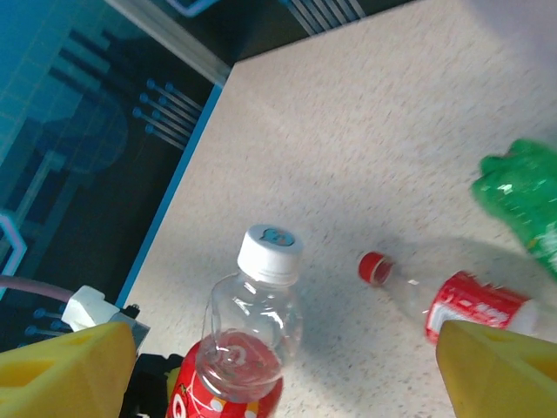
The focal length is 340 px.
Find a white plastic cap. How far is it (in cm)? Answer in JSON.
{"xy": [270, 252], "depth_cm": 16.8}
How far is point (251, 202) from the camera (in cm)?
54.1
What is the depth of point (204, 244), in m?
0.59
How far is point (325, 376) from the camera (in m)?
0.34
